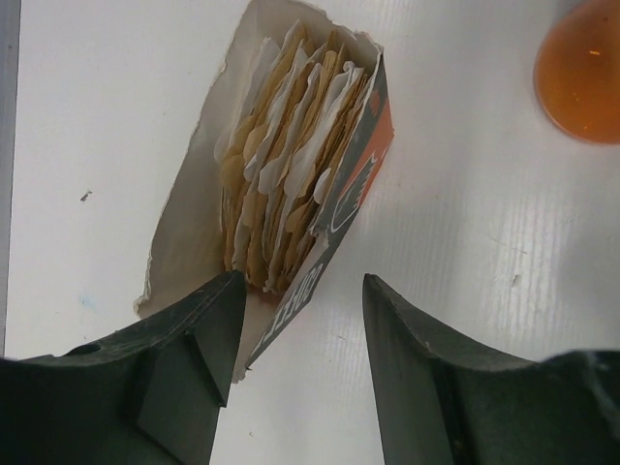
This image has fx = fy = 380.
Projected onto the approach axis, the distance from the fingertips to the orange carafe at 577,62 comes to 5 in.
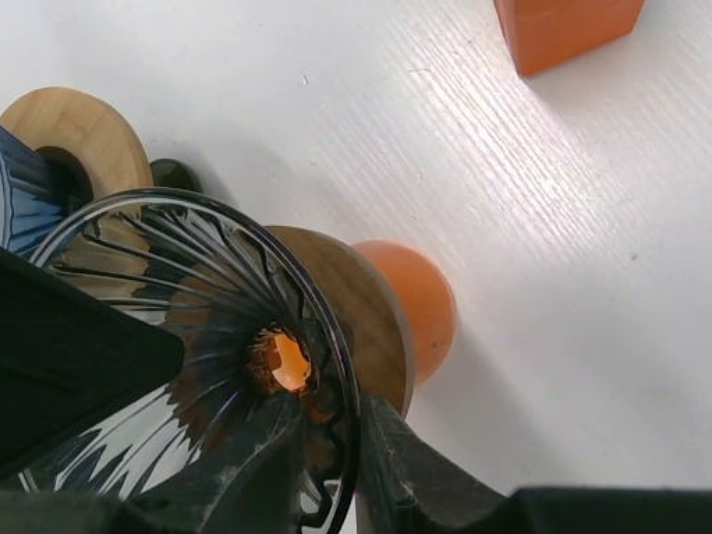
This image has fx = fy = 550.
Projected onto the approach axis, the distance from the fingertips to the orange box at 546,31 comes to 7 in.
